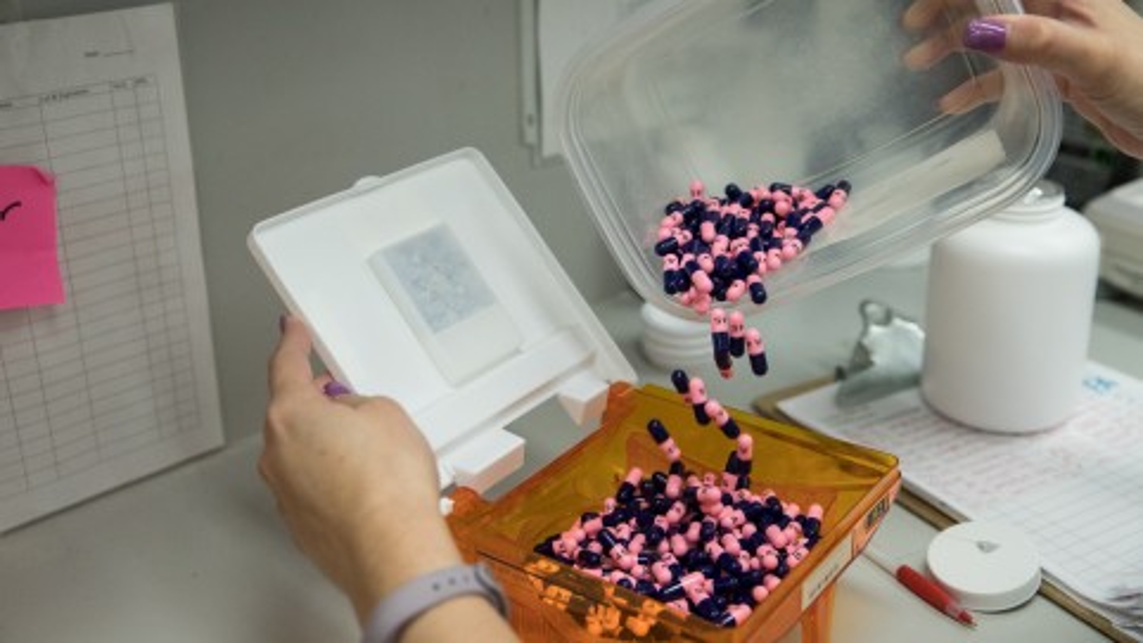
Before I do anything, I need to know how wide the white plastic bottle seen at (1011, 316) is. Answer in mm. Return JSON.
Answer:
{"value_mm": 90}
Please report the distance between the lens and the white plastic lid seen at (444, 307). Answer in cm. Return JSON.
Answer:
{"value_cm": 92.2}
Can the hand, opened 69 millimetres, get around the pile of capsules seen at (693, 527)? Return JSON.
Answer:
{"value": false}
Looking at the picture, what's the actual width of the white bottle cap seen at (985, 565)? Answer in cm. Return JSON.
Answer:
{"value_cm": 5.6}
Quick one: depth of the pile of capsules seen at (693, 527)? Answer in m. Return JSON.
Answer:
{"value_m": 0.866}
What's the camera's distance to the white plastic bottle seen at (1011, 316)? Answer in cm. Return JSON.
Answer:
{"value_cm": 96.6}
